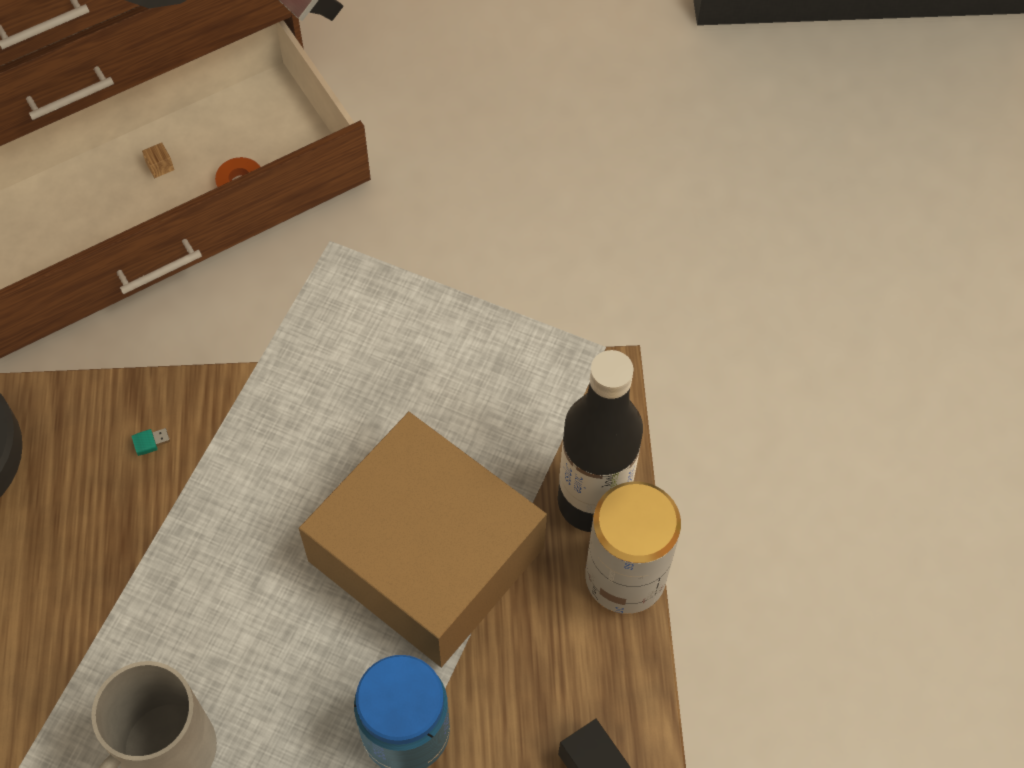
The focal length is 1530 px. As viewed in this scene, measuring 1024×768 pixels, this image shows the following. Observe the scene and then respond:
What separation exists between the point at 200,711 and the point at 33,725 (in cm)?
16.1

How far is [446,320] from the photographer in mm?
1367

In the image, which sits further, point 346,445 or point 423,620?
point 346,445

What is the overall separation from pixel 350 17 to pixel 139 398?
50.98 inches

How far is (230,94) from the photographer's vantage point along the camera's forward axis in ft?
7.812

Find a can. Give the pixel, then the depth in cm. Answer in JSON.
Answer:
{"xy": [632, 546], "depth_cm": 113.8}

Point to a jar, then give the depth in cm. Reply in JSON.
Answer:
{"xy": [402, 713], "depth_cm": 110.4}

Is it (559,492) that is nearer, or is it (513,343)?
(559,492)

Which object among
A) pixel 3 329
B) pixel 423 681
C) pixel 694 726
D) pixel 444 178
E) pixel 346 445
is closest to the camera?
pixel 423 681

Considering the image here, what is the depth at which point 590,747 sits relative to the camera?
1153 millimetres

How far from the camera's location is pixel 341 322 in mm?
1365

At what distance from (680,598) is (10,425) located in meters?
1.009

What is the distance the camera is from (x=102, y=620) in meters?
1.234

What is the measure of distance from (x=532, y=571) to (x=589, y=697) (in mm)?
114

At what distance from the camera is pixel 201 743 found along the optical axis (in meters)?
1.134

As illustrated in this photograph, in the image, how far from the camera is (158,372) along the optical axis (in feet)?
4.397

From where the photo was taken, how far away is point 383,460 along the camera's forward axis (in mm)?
1221

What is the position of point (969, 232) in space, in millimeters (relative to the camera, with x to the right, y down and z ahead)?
(684, -226, 2292)

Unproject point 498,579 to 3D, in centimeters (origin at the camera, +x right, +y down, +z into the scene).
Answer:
(-1.1, 15.3, 119.9)
